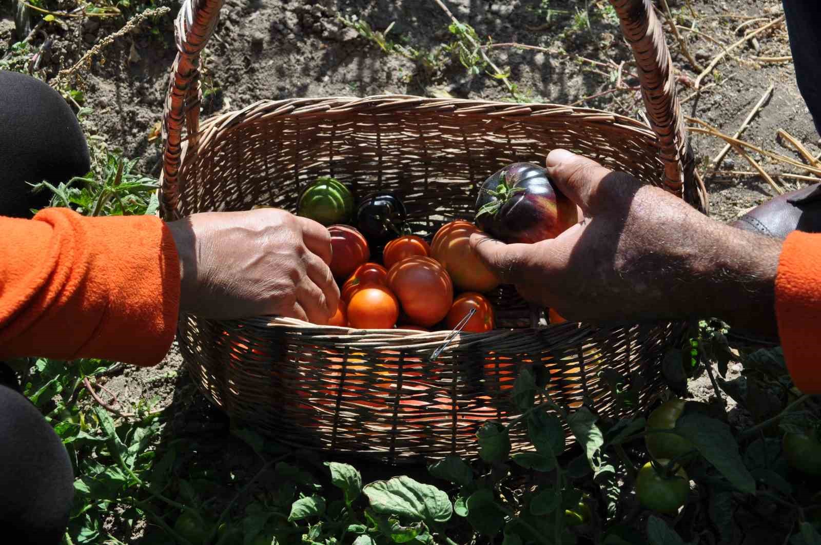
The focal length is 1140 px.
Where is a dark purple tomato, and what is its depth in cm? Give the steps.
Pixel: (523, 205)
Opposite edges: (478, 198), (577, 214)
Apparent size = sqrt((577 - 478)**2 + (214 - 198)**2) = 100 px
Physical size ~ 8.1 cm
Distance = focal length * physical size / apparent size = 1140 * 8.1 / 100 = 92.3 cm
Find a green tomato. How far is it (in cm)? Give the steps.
Pixel: (667, 439)
Opposite edges: (667, 401), (667, 458)
Apparent size = 458 - 401 = 57 px
Physical size ~ 4.4 cm
Distance = focal length * physical size / apparent size = 1140 * 4.4 / 57 = 88.0 cm
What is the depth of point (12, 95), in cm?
97.7
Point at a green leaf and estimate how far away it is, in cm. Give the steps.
Pixel: (409, 500)
Opposite edges: (363, 489), (452, 510)
Apparent size = sqrt((452 - 363)**2 + (510 - 489)**2) = 91 px
Physical size ~ 6.8 cm
Distance = focal length * physical size / apparent size = 1140 * 6.8 / 91 = 85.2 cm
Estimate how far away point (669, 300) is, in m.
0.82
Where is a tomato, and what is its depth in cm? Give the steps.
Pixel: (462, 257)
Opposite edges: (442, 226), (484, 290)
Apparent size = sqrt((484 - 442)**2 + (290 - 226)**2) = 77 px
Physical size ~ 7.1 cm
Distance = focal length * physical size / apparent size = 1140 * 7.1 / 77 = 105.1 cm
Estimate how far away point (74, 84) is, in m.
1.29
